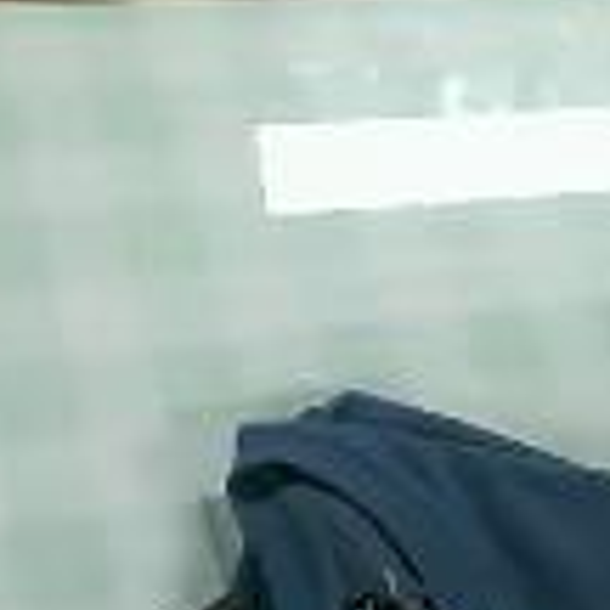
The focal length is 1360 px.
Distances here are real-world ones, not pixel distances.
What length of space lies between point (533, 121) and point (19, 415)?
335 mm

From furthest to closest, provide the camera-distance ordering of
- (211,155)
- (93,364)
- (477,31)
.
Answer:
(477,31) > (211,155) > (93,364)

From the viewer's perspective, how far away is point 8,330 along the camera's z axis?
0.61m

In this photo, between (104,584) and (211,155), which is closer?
(104,584)

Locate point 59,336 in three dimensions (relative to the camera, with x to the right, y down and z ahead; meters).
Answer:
(-0.111, 0.014, 0.619)

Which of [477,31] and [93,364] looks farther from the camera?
[477,31]

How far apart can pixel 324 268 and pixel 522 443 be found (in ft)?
0.44

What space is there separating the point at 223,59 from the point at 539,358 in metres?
0.23

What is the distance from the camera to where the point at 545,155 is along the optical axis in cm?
74.6

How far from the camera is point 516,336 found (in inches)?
26.61

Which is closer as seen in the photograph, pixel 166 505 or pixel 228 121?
pixel 166 505

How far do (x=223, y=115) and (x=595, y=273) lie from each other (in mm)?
209

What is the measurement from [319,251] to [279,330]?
5.3 cm

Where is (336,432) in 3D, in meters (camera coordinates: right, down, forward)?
(0.013, 0.054, 0.571)

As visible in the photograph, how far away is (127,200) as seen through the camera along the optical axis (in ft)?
2.19

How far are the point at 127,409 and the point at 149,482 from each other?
1.47 inches

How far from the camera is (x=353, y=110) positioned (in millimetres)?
733

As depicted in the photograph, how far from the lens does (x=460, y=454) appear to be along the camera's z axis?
0.58 metres

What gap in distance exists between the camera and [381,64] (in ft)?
2.48

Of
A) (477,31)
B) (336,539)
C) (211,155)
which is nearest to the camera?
(336,539)

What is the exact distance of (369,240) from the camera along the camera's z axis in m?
0.69

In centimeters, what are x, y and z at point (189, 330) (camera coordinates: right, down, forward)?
(-5.4, 1.2, 63.6)

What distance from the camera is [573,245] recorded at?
0.72 meters
